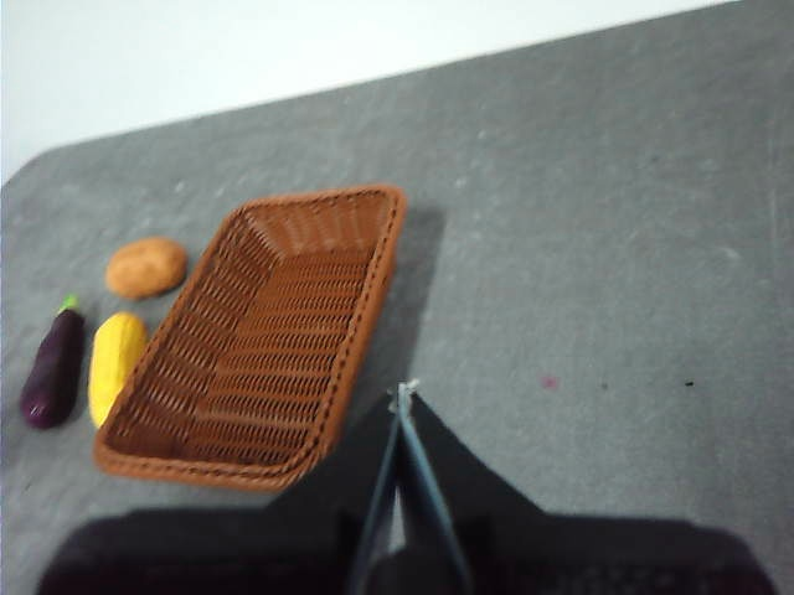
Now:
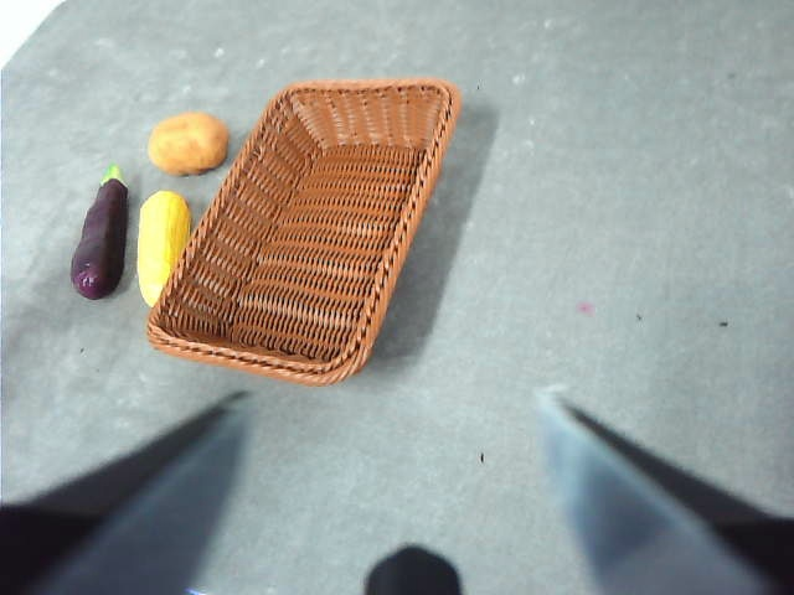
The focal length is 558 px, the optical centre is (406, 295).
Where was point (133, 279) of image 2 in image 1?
[85, 406]
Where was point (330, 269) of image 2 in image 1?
[289, 372]
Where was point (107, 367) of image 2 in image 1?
[52, 504]
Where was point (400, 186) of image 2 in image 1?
[356, 285]
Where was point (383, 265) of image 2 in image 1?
[340, 358]
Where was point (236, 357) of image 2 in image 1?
[188, 469]
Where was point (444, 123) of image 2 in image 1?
[392, 220]
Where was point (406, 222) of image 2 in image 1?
[360, 313]
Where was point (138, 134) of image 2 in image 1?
[98, 266]
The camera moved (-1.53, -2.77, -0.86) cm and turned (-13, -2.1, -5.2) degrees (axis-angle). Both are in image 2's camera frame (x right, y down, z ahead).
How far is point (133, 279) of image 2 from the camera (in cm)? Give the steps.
Same point in image 1: (85, 406)
Lens distortion: small
With the camera's turn undone = (85, 406) rotated by (13, 2.1, 5.2) degrees = (113, 250)
Shift in y = 250 - 279 = -29 px
Pixels from centre = 250 - 295 = -45 px
Depth = (focal length * move down - pixels from centre * move ahead) / shift = (558 * (-2.77) - (-45) * (-0.86)) / (-29) = (-1545.66 - 38.7) / (-29) = -1584.36 / (-29) = 54.6 cm
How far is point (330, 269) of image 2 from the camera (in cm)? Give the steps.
Same point in image 1: (289, 372)
Lens distortion: small
With the camera's turn undone = (289, 372) rotated by (13, 2.1, 5.2) degrees = (310, 235)
Shift in y = 235 - 269 = -34 px
Pixels from centre = 235 - 295 = -60 px
Depth = (focal length * move down - pixels from centre * move ahead) / shift = (558 * (-2.77) - (-60) * (-0.86)) / (-34) = (-1545.66 - 51.6) / (-34) = -1597.26 / (-34) = 47.0 cm
